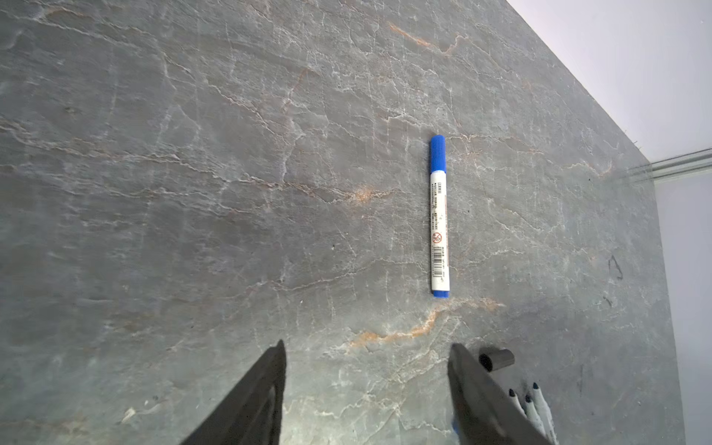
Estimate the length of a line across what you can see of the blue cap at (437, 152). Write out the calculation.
Actual size ~ 3.3 cm
Edges: (437, 135), (438, 170)
Size in the image = sqrt((438 - 437)**2 + (170 - 135)**2) = 35 px
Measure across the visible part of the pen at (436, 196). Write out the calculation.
Actual size ~ 13.6 cm
Edges: (435, 135), (440, 297)
Size in the image = sqrt((440 - 435)**2 + (297 - 135)**2) = 162 px
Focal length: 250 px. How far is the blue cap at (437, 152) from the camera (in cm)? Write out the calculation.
Depth = focal length * actual size / size in the image = 250 * 3.3 / 35 = 23.6 cm
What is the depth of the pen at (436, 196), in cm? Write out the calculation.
Depth = focal length * actual size / size in the image = 250 * 13.6 / 162 = 21.0 cm
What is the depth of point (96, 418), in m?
0.11
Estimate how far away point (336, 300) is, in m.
0.17
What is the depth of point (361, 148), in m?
0.20
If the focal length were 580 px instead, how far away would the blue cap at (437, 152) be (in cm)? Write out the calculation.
Depth = focal length * actual size / size in the image = 580 * 3.3 / 35 = 54.7 cm
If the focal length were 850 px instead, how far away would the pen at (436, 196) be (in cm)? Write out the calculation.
Depth = focal length * actual size / size in the image = 850 * 13.6 / 162 = 71.4 cm
